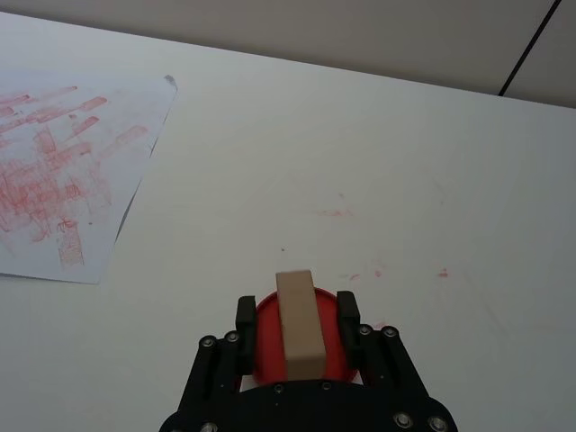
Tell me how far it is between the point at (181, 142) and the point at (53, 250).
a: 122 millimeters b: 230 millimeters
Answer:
a
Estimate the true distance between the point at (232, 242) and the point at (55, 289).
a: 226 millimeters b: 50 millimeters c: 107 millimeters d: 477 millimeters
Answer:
c
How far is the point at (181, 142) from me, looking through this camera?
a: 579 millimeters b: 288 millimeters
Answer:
b
